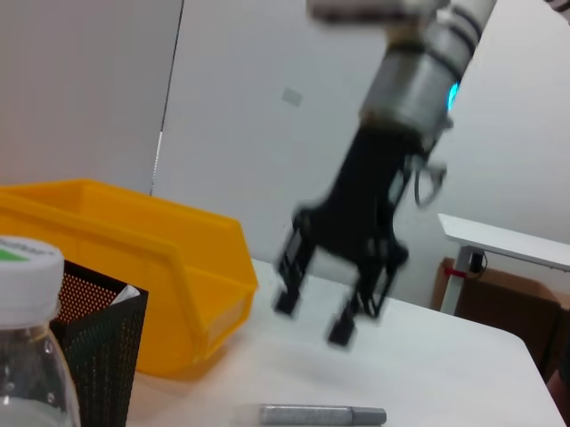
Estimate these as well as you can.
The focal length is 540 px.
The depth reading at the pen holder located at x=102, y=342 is 0.307 m.
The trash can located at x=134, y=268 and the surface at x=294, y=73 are 0.475 m apart.
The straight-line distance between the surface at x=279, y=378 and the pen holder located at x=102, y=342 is 0.235 m.
